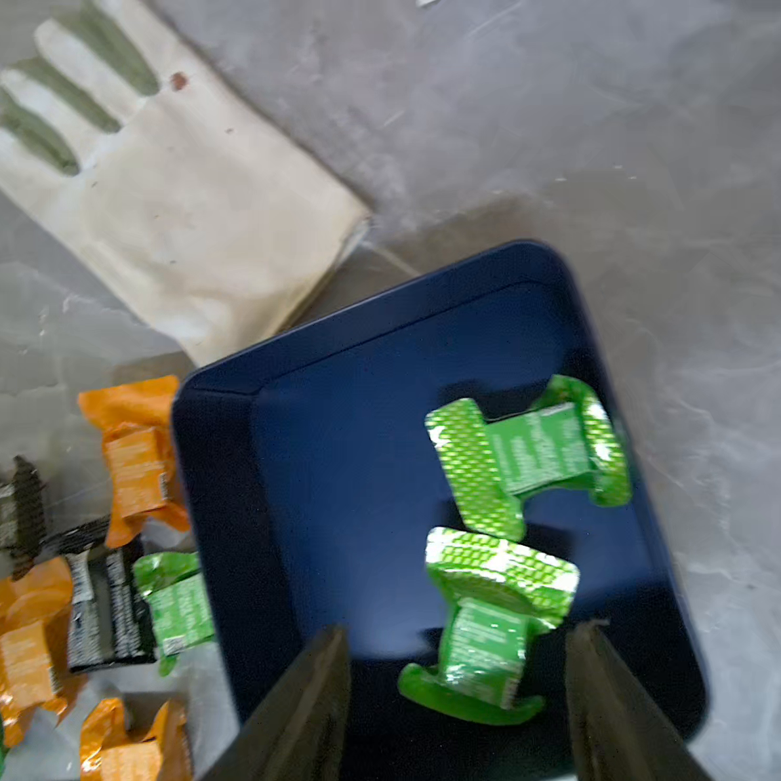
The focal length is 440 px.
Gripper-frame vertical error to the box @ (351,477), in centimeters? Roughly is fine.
Down 6 cm
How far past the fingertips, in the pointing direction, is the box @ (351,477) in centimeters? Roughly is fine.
13 cm
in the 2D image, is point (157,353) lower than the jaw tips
Nope
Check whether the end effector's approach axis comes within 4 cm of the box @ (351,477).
Nope
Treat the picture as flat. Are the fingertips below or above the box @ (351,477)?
Below
